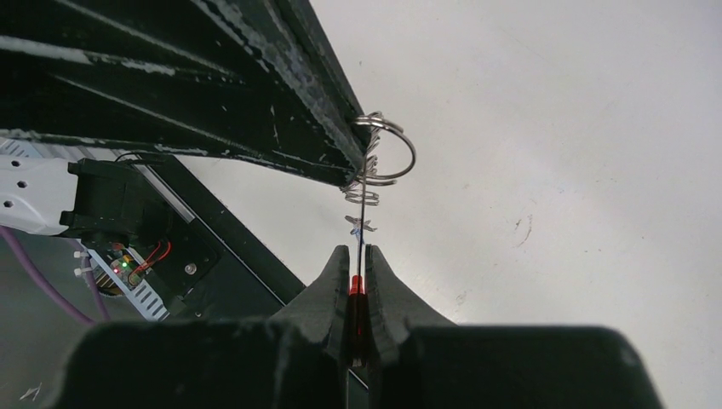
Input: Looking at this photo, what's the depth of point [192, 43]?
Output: Point [192, 43] sits about 6 cm away.
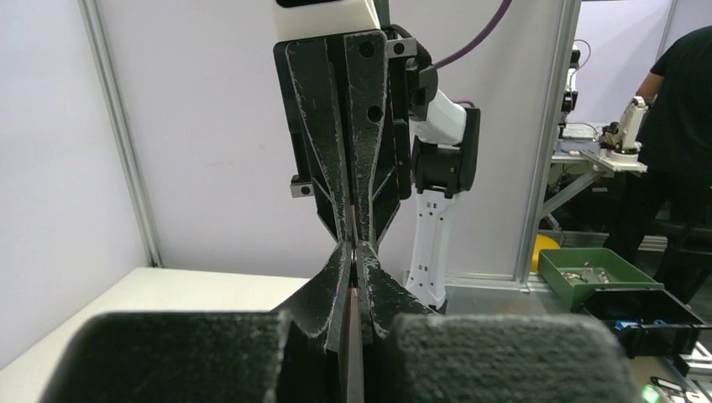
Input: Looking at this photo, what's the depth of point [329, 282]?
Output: Point [329, 282] sits about 10 cm away.
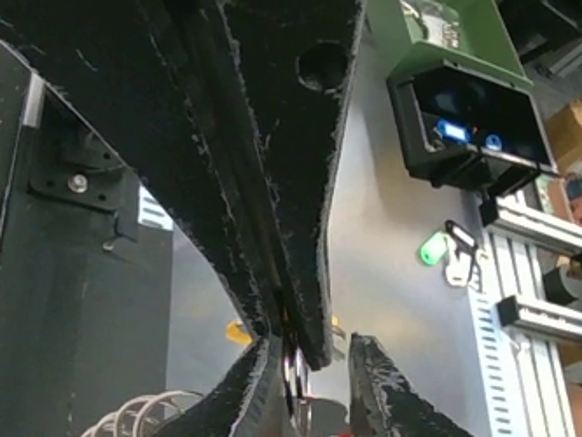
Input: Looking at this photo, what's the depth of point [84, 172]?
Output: Point [84, 172] sits about 60 cm away.
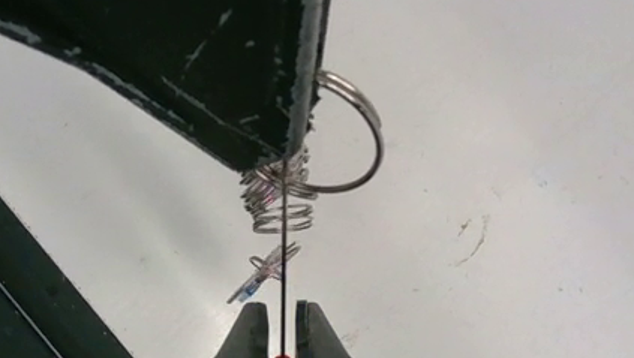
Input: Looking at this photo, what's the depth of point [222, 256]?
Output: Point [222, 256] sits about 42 cm away.
